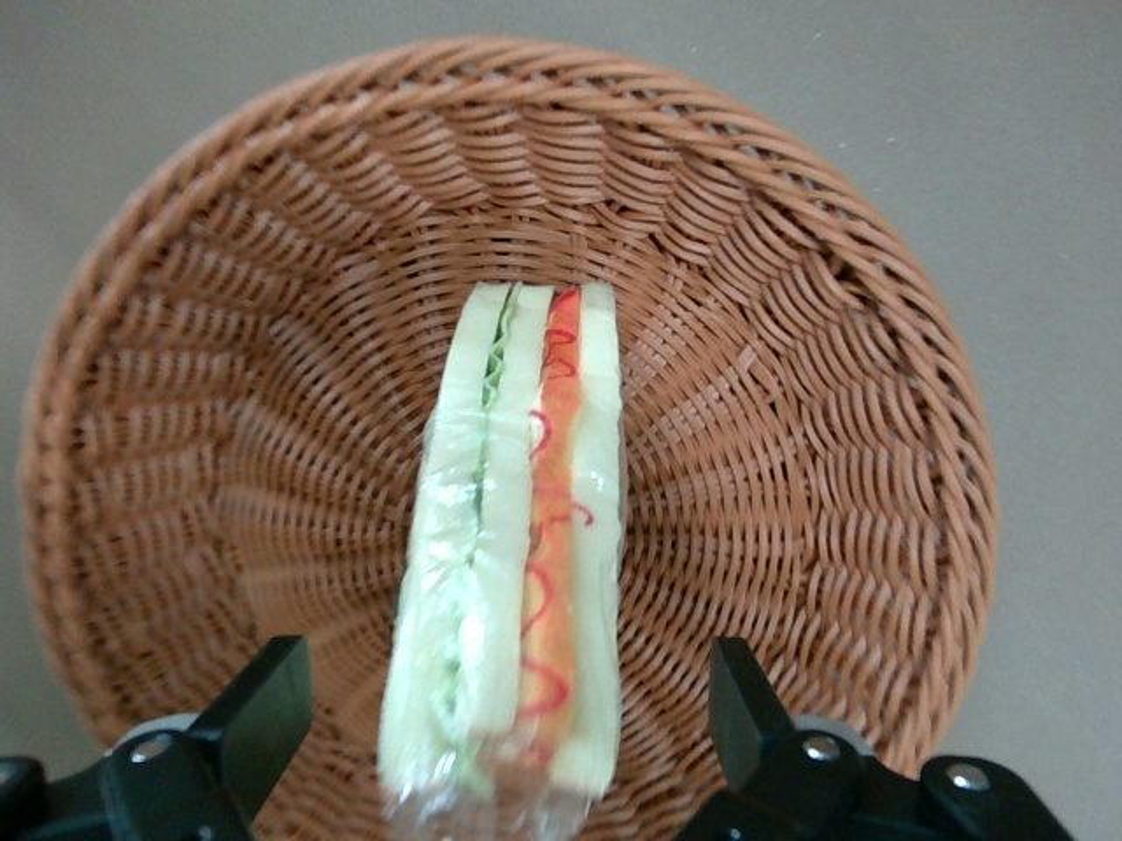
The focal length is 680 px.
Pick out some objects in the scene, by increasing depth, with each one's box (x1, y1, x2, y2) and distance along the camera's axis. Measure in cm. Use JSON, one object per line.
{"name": "wrapped sandwich", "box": [377, 284, 624, 837], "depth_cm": 13.7}
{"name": "brown wicker basket", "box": [23, 39, 996, 839], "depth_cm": 24.3}

